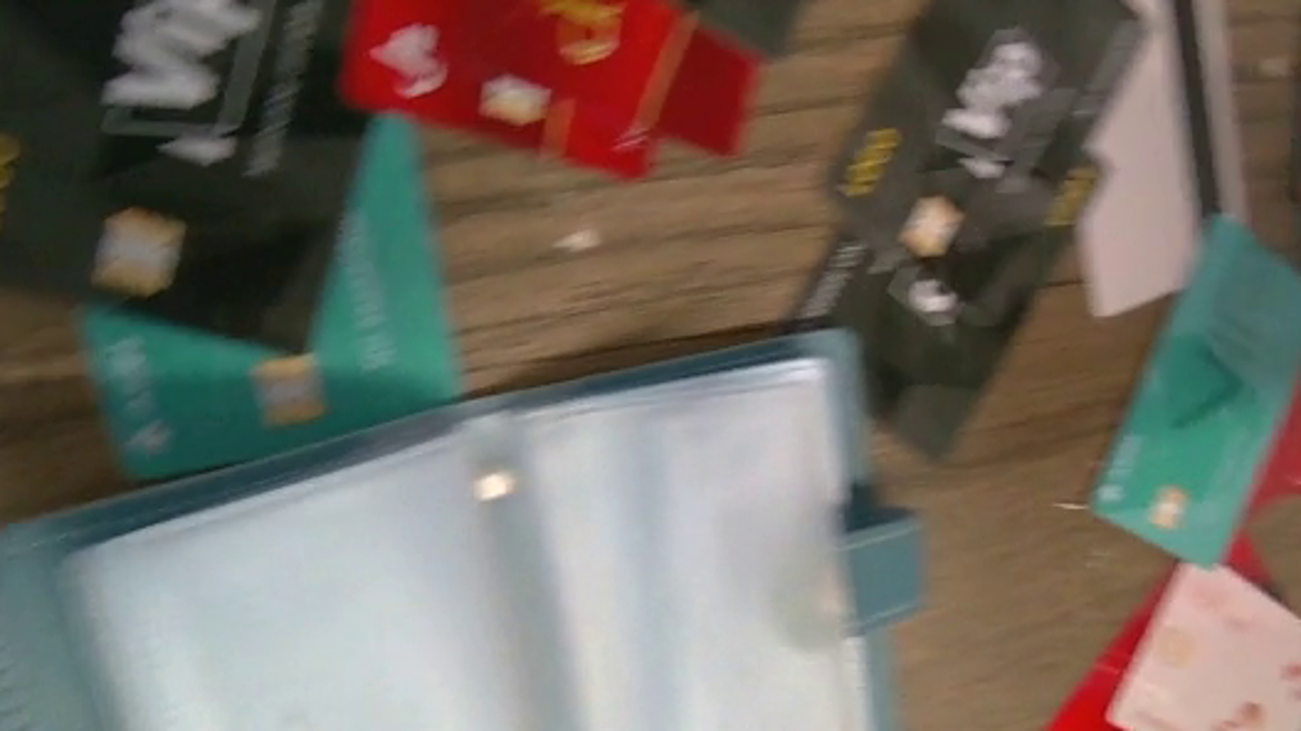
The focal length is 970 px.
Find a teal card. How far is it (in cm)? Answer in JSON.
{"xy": [1218, 381], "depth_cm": 26.2}
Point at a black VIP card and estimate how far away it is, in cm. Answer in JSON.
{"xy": [978, 122], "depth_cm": 21.6}
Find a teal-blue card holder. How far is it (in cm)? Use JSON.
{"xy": [341, 697], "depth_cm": 15.1}
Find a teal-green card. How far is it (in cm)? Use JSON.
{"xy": [193, 401], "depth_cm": 15.8}
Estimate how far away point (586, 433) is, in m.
0.176
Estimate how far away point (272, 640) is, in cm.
14.3
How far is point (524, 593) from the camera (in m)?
0.180
